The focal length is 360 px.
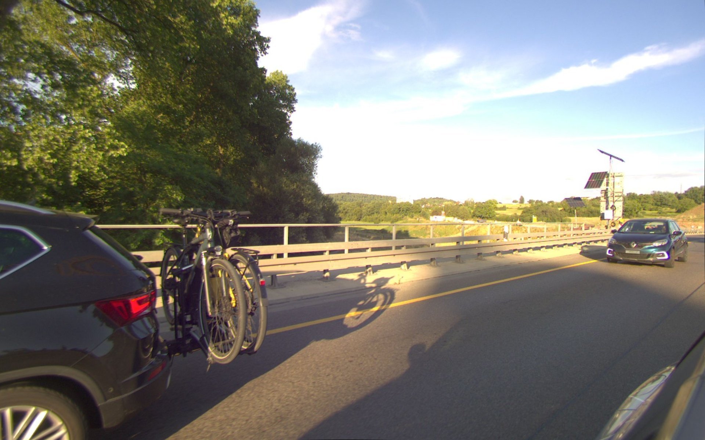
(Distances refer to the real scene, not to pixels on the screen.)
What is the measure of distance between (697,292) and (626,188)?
74.9 feet

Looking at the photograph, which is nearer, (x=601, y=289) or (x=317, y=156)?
(x=601, y=289)

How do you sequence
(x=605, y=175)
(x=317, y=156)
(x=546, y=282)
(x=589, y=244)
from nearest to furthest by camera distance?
(x=546, y=282)
(x=589, y=244)
(x=605, y=175)
(x=317, y=156)

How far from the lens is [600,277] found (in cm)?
927

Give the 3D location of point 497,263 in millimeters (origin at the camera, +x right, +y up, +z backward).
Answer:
(4796, -1478, -11652)

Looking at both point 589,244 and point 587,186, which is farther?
point 587,186

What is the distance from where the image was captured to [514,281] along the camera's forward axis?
8.69 meters

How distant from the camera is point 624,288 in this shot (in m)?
7.86

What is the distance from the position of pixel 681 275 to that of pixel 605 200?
20.3m

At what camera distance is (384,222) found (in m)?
11.3

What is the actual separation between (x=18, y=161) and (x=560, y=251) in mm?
22467

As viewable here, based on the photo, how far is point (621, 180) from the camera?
2629 centimetres

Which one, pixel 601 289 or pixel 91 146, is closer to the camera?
pixel 601 289

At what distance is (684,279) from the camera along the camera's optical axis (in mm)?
9099

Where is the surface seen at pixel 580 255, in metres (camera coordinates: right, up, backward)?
(9.59, -1.56, -15.04)

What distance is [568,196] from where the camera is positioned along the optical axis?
29654 millimetres

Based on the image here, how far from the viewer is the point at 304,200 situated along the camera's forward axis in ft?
123

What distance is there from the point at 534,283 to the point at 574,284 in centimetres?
81

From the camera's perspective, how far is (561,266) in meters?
11.5

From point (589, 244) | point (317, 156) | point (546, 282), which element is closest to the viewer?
point (546, 282)

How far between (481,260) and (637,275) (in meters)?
4.02

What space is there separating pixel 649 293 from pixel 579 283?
4.54 ft

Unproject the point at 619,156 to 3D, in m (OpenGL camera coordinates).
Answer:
(19.33, 4.06, -25.91)
